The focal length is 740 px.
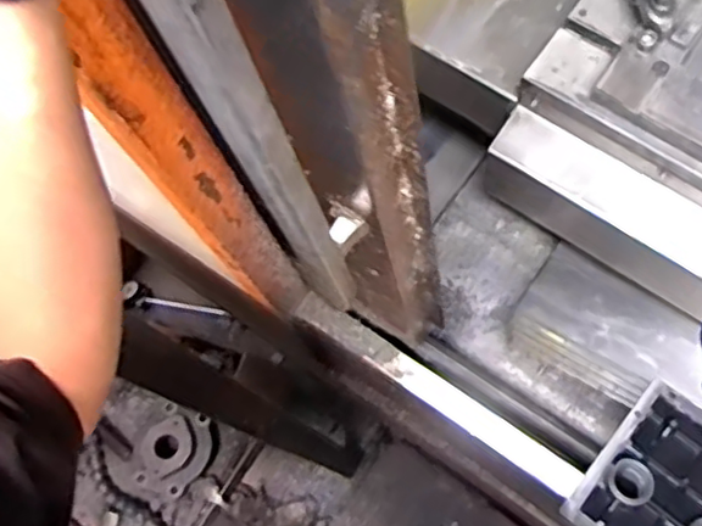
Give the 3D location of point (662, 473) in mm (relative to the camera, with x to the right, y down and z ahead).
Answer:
(382, 258, 864)

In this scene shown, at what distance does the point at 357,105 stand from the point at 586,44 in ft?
1.744

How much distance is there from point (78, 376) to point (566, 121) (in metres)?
0.722

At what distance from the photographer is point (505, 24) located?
0.987 meters

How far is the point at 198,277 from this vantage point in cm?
174.6

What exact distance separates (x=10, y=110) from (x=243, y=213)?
1.580 feet

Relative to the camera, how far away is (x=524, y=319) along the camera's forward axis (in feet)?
3.559

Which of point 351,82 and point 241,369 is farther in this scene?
point 241,369

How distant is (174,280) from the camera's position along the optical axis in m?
1.733

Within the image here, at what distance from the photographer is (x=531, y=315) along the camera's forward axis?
3.552ft

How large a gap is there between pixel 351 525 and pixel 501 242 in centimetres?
60.8

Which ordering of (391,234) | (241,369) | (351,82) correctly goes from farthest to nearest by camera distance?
(241,369), (391,234), (351,82)

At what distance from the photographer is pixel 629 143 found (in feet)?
2.835

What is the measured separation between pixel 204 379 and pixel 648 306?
0.614m

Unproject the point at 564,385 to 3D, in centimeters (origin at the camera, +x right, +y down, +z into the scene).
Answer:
(33.9, 19.4, 113.8)

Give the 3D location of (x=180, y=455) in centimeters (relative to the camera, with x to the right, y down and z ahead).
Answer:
(-21.7, 25.0, 97.8)

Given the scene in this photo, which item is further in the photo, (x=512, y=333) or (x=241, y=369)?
(x=241, y=369)

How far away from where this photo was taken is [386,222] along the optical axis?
64.2cm

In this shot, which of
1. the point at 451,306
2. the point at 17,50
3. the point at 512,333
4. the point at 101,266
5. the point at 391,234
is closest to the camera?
the point at 17,50

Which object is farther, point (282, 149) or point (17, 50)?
point (282, 149)

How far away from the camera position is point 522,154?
0.944 metres

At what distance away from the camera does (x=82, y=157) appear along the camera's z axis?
1.067ft

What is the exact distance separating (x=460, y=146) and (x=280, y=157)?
0.909 meters
